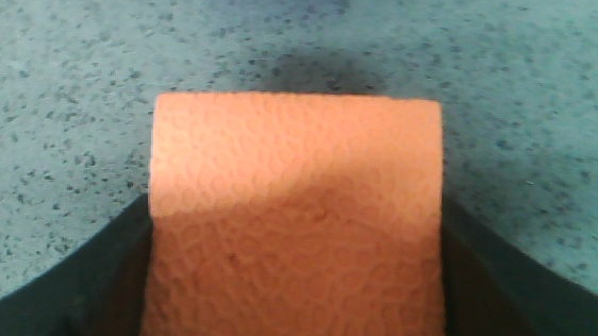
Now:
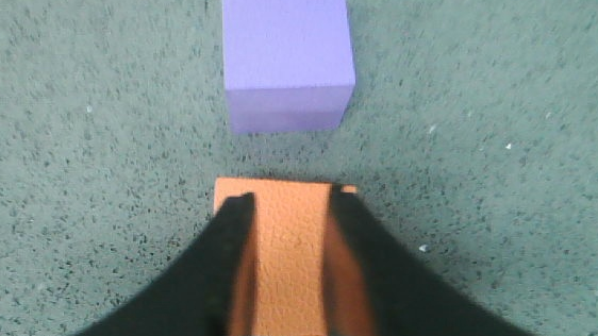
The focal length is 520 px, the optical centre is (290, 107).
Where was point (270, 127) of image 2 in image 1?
out of view
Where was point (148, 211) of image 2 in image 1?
[91, 120]
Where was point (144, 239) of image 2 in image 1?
[91, 161]
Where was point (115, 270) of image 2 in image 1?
[56, 206]
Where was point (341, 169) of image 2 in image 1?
[371, 37]
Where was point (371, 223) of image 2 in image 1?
on the gripper
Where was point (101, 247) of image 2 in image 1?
[31, 175]
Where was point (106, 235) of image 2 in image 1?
[36, 158]
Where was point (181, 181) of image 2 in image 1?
[133, 73]
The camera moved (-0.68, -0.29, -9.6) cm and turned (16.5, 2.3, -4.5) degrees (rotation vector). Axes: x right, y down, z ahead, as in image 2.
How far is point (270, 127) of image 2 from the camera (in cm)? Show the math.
Same point in image 1: out of view, so can't triangulate
Depth ≈ 28.0 cm
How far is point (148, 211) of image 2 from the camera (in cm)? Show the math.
Same point in image 1: (91, 120)
Lens distortion: small
Corrected for the turn = (91, 120) rotated by (-16.5, -2.3, 4.5) degrees = (50, 259)
Disparity in x = 50 − 148 = -98 px
Pixels from centre = 50 − 290 = -240 px
Depth = (focal length × move right − pixels from centre × move ahead) / disparity = (520 × (-0.68) − (-240) × (-9.6)) / (-98) = (-353.6 − 2304) / (-98) = -2657.6 / (-98) = 27.1 cm
